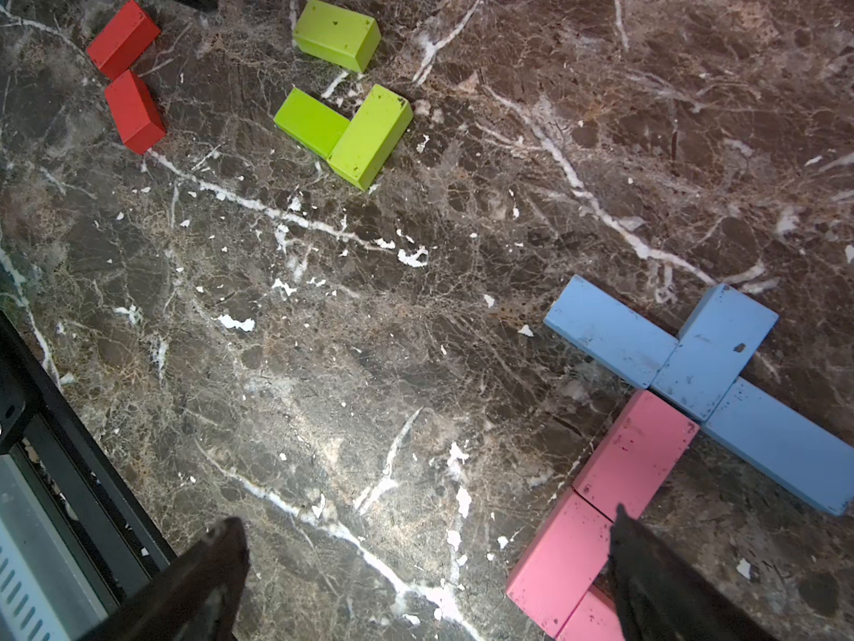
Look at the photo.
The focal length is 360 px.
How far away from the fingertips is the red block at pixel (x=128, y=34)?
0.441 meters

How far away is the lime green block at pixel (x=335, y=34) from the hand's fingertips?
0.305 meters

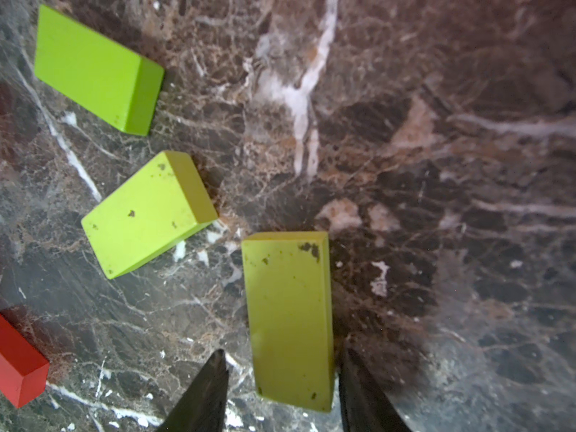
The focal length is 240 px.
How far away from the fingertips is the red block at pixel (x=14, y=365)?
0.192 meters

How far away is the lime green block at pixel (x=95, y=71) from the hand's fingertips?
0.132 meters

